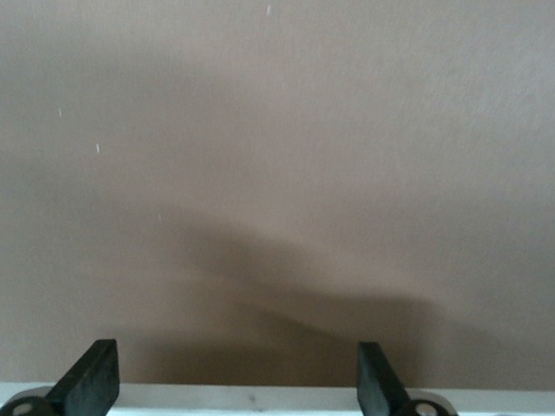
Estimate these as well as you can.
Q1. What depth would a depth sensor at the camera report for the surface at (x=336, y=21)? In mm, please. A rough figure will do. Use a full sentence.
A1. The surface at (x=336, y=21) lies at roughly 189 mm from the camera.

Q2. So how far away from us is the surface at (x=378, y=118) in this picture? In mm, please. A rough figure will do. Use a full sentence.
A2. Looking through the camera, the surface at (x=378, y=118) is about 201 mm away.

Q3. I want to know how far the surface at (x=187, y=186) is from the surface at (x=336, y=21). In mm, please. A rough figure will do. Use a full sentence.
A3. From the surface at (x=187, y=186) to the surface at (x=336, y=21) it is 108 mm.

Q4. How far off is the surface at (x=252, y=155) from whoever took this picture? In mm, please. A rough figure will do. Use a full sentence.
A4. The surface at (x=252, y=155) sits 208 mm from the camera.

Q5. Can you see whether the surface at (x=133, y=278) or the surface at (x=236, y=405) is farther from the camera? Use a full sentence.
A5. Out of the surface at (x=133, y=278) and the surface at (x=236, y=405), the one further from the camera is the surface at (x=133, y=278).

Q6. For this image, determine the depth of the surface at (x=187, y=186). In mm, please. A rough figure will do. Use a full sentence.
A6. The estimated depth of the surface at (x=187, y=186) from the camera is 213 mm.

Q7. Tell me the distance from the camera to the surface at (x=516, y=161). In mm, please. A rough figure will do. Use a full sentence.
A7. The depth at the surface at (x=516, y=161) is 205 mm.

